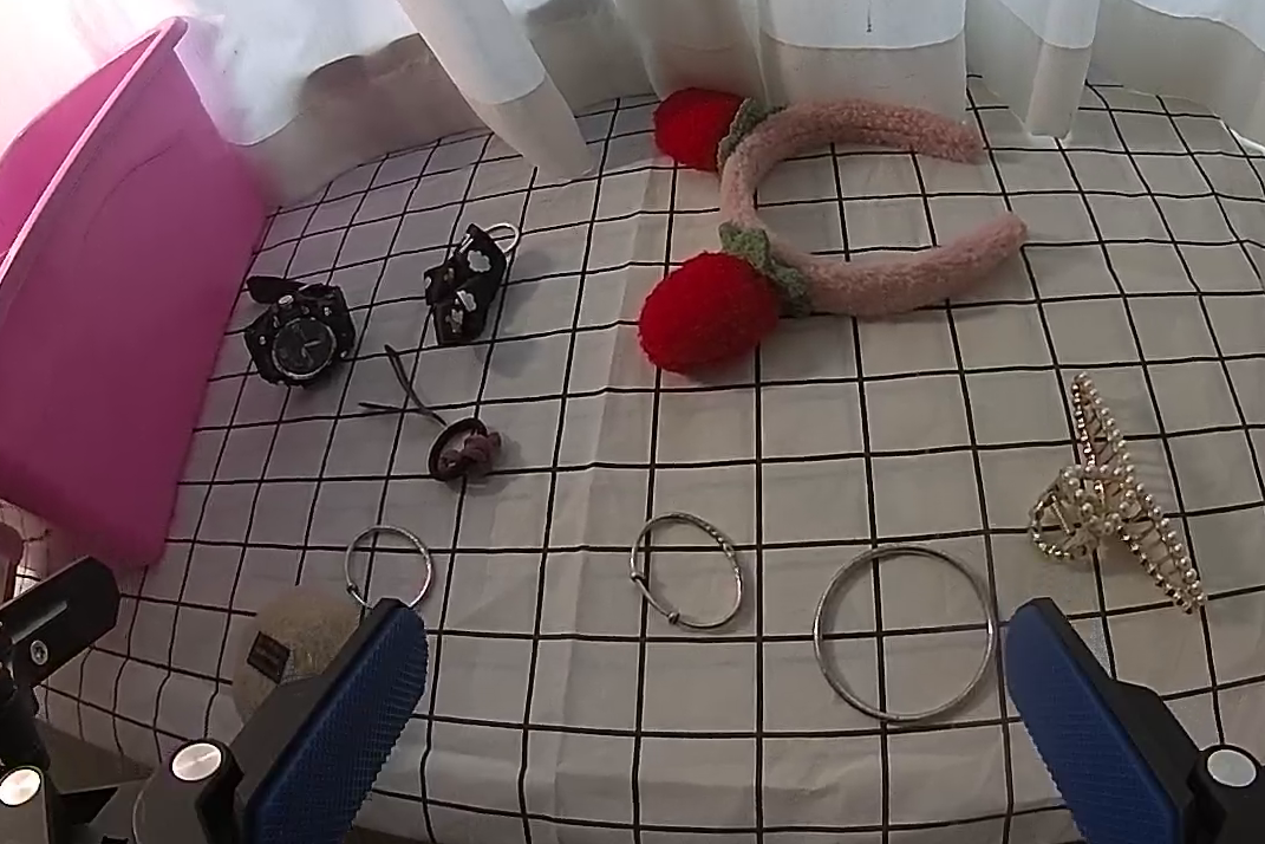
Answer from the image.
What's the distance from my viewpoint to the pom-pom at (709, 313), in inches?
12.7 in
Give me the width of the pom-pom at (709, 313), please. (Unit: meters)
0.064 m
